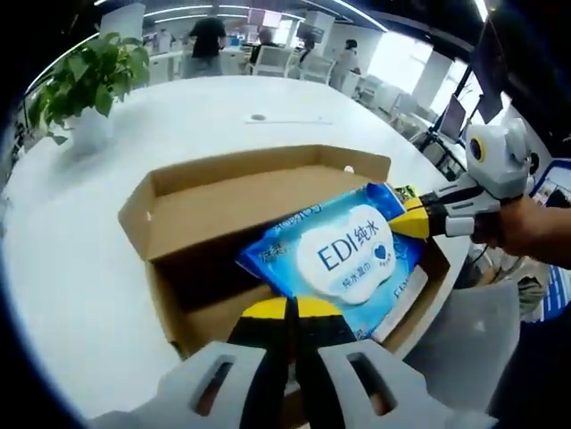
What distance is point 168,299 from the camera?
111mm

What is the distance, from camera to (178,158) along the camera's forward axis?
11.82 inches

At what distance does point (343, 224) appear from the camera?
0.155 metres

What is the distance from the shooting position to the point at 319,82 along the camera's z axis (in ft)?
8.514

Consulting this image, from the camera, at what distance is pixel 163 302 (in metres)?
0.098

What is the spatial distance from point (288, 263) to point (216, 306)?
4.57 inches

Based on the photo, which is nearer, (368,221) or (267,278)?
(267,278)

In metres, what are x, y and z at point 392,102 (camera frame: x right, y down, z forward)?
(2.558, -2.842, 3.741)

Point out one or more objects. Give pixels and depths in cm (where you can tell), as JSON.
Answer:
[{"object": "brown cardboard shoe box", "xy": [223, 174], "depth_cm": 26.7}, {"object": "potted plant", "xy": [85, 76]}, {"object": "grey chair", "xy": [468, 331]}, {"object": "table", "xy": [80, 268]}, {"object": "soft blue wipes pack", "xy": [343, 255], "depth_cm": 13.9}]

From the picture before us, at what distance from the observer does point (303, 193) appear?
0.696ft

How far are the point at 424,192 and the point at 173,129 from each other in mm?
699

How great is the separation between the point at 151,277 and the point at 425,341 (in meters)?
0.367

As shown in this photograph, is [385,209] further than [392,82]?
No

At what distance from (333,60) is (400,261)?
342.1cm

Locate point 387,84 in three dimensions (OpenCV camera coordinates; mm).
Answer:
(2453, -3315, 3570)

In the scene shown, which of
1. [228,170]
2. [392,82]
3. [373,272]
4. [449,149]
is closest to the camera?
[373,272]

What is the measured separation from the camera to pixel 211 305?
17.4cm

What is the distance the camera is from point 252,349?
0.058 metres
